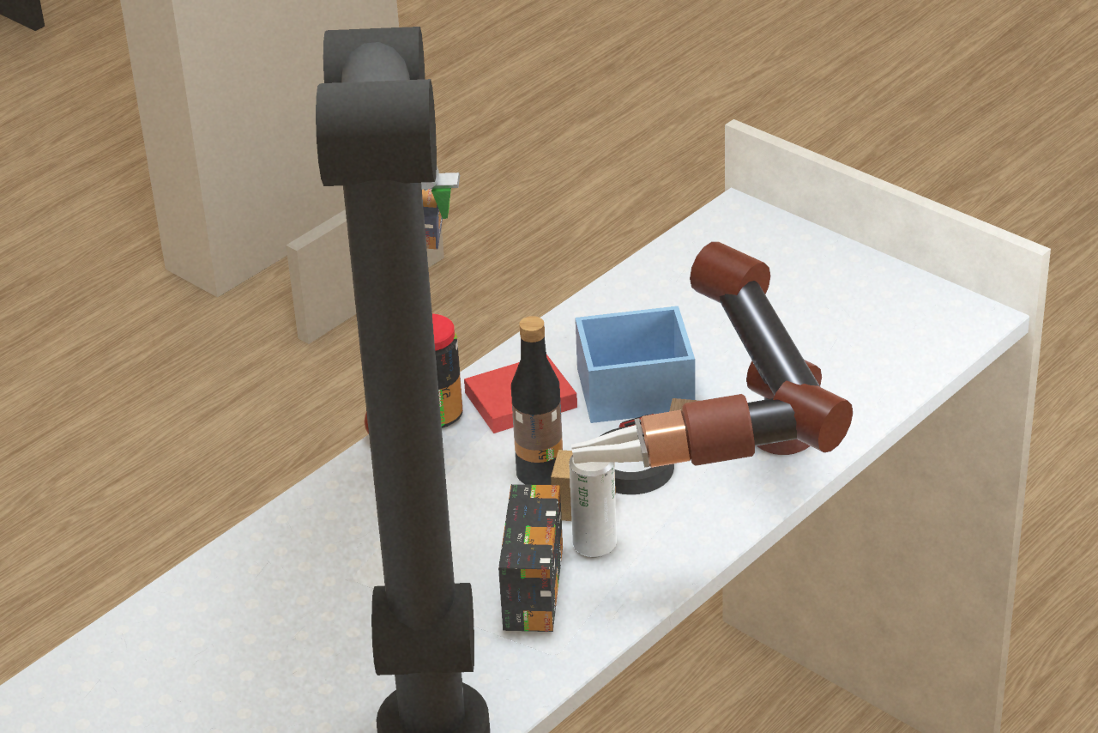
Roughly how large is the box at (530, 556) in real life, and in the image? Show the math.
Physical size ≈ 17.4 cm
Edges: (528, 630), (532, 485)
Size in the image = sqrt((532 - 528)^2 + (630 - 485)^2) = 145 px
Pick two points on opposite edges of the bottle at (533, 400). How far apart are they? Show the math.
Physical size ≈ 5.8 cm
Edges: (512, 401), (559, 399)
Size in the image = sqrt((559 - 512)^2 + (401 - 399)^2) = 47 px
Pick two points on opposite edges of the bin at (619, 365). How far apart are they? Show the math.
Physical size ≈ 15.0 cm
Edges: (578, 370), (694, 357)
Size in the image = sqrt((694 - 578)^2 + (370 - 357)^2) = 117 px
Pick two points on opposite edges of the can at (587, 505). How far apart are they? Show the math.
Physical size ≈ 5.2 cm
Edges: (571, 506), (615, 504)
Size in the image = sqrt((615 - 571)^2 + (506 - 504)^2) = 44 px
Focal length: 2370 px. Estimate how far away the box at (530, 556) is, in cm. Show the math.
Depth = focal length * physical size / size in the image = 2370 * 17.4 / 145 = 284.4 cm
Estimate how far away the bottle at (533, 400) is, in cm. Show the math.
Depth = focal length * physical size / size in the image = 2370 * 5.8 / 47 = 292.5 cm
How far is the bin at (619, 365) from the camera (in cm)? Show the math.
Depth = focal length * physical size / size in the image = 2370 * 15.0 / 117 = 303.8 cm
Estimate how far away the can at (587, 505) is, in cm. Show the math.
Depth = focal length * physical size / size in the image = 2370 * 5.2 / 44 = 280.1 cm
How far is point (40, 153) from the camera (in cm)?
533.1
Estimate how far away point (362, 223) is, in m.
2.20
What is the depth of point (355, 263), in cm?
223.6
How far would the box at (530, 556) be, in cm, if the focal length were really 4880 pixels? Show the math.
Depth = focal length * physical size / size in the image = 4880 * 17.4 / 145 = 585.6 cm
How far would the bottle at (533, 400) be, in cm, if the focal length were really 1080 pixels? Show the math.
Depth = focal length * physical size / size in the image = 1080 * 5.8 / 47 = 133.3 cm
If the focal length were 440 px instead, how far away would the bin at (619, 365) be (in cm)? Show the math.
Depth = focal length * physical size / size in the image = 440 * 15.0 / 117 = 56.4 cm
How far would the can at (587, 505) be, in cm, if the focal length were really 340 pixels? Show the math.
Depth = focal length * physical size / size in the image = 340 * 5.2 / 44 = 40.2 cm
